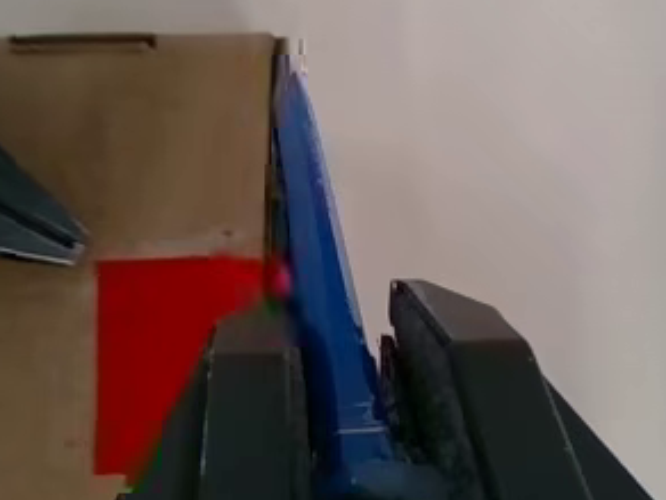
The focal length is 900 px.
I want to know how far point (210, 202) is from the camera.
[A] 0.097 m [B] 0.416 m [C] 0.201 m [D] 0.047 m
[C] 0.201 m
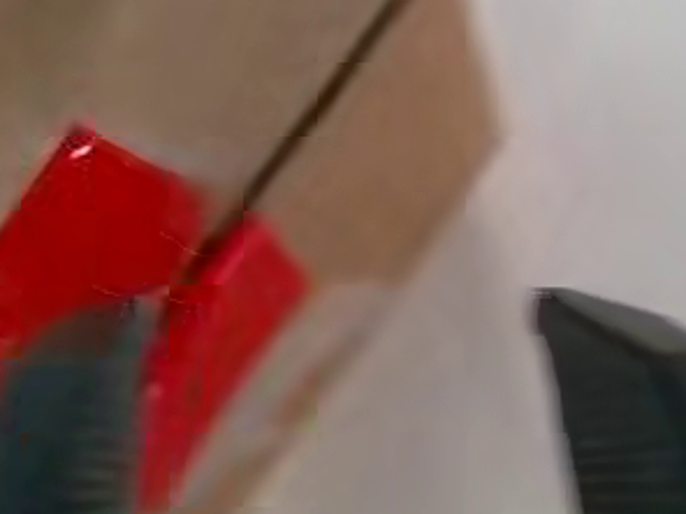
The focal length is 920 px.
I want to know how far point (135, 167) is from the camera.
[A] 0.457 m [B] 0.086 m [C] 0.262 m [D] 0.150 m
[D] 0.150 m
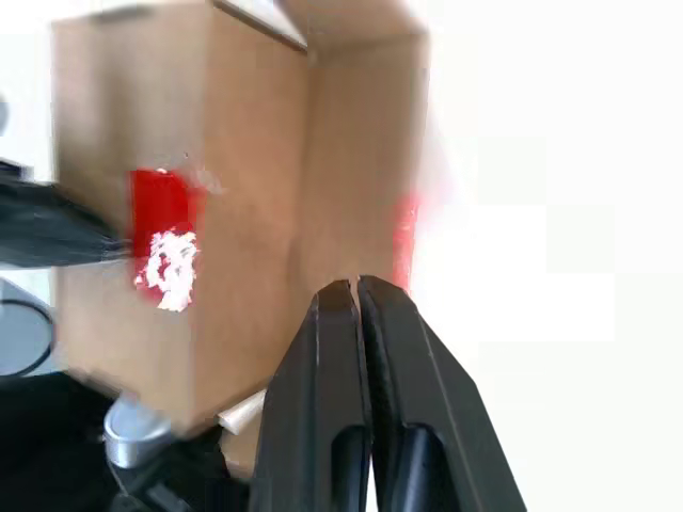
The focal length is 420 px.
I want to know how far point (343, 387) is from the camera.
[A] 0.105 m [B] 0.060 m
[B] 0.060 m
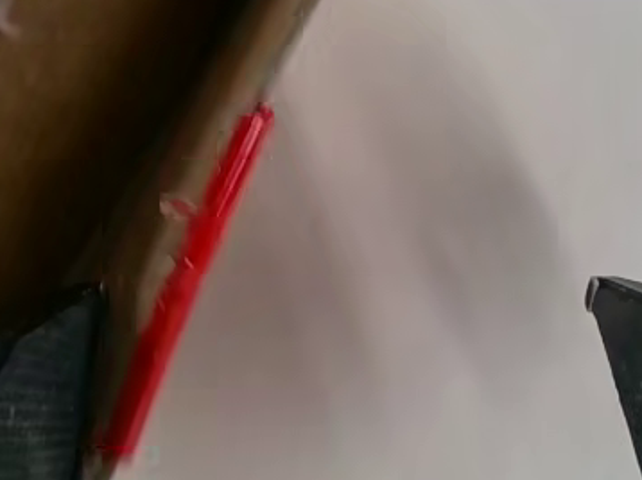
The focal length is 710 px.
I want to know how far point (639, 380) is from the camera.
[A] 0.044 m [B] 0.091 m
[B] 0.091 m
